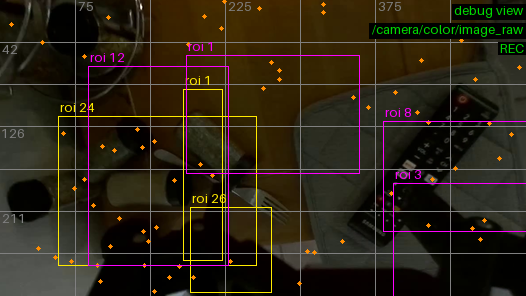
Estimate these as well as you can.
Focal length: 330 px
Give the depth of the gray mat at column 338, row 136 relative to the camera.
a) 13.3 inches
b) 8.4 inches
a

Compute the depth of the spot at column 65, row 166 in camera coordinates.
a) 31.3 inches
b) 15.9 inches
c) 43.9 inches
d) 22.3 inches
b

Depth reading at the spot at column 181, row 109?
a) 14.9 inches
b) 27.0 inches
a

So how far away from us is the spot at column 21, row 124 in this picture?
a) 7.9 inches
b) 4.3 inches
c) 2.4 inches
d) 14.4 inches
d

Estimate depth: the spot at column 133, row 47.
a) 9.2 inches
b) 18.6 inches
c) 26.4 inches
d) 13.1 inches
d

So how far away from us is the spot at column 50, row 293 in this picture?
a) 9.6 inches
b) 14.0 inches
b

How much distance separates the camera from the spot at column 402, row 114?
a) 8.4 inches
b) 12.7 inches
b

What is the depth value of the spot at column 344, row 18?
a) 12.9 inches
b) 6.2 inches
a

